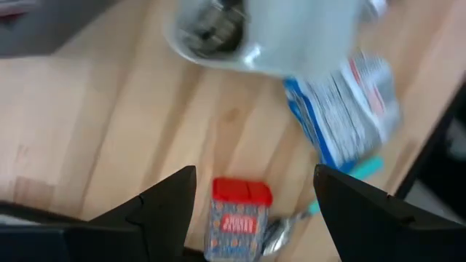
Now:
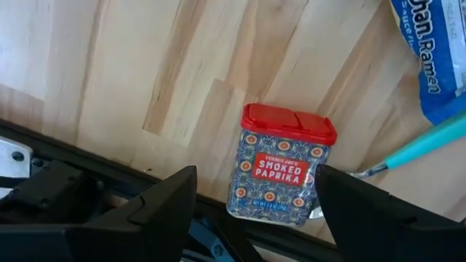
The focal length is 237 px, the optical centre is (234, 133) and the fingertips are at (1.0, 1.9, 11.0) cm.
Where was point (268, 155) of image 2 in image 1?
[230, 214]
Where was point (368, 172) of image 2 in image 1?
[301, 215]
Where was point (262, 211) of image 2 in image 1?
[230, 254]
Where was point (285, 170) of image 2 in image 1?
[243, 224]
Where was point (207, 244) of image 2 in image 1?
out of view
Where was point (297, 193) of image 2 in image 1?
[252, 238]
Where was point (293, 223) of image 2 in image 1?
[251, 259]
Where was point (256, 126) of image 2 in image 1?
[221, 197]
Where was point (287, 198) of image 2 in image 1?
[246, 242]
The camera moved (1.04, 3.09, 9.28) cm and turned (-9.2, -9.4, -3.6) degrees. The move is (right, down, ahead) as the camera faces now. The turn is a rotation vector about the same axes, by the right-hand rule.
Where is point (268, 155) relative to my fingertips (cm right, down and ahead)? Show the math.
In image 1: (230, 214)
Lens distortion: small
Corrected for the turn = (230, 214) rotated by (9.2, 9.4, 3.6) degrees = (265, 175)
Disparity in y = 175 - 155 = 20 px
Pixels from centre = 175 - 133 = 42 px
Depth = (focal length * move down - pixels from centre * move ahead) / disparity = (237 * 3.09 - 42 * 9.28) / 20 = (732.33 - 389.76) / 20 = 342.57 / 20 = 17.1 cm
Right of the camera = (x - centre x) * depth / focal length = (268 - 234) * 17.1 / 237 = 2.5 cm
Down from the camera = (y - centre y) * depth / focal length = (155 - 133) * 17.1 / 237 = 1.6 cm
From the fingertips = (right, down, depth) - fingertips = (2.5, 1.6, 17.1) - (1.0, 1.9, 11.0) = (1.5, -0.3, 6.1) cm
Between the fingers? no
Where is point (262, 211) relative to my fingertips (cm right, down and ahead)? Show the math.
In image 1: (230, 254)
Lens distortion: small
Corrected for the turn = (230, 254) rotated by (9.2, 9.4, 3.6) degrees = (262, 211)
Disparity in x = 262 - 262 = 0 px, too small to triangulate
Depth by eye: about 18.0 cm
Right of the camera = (x - centre x) * depth / focal length = (262 - 234) * 18.0 / 237 = 2.1 cm
Down from the camera = (y - centre y) * depth / focal length = (211 - 133) * 18.0 / 237 = 5.9 cm
From the fingertips = (right, down, depth) - fingertips = (2.1, 5.9, 18.0) - (1.0, 1.9, 11.0) = (1.1, 4.0, 7.0) cm
Between the fingers? no
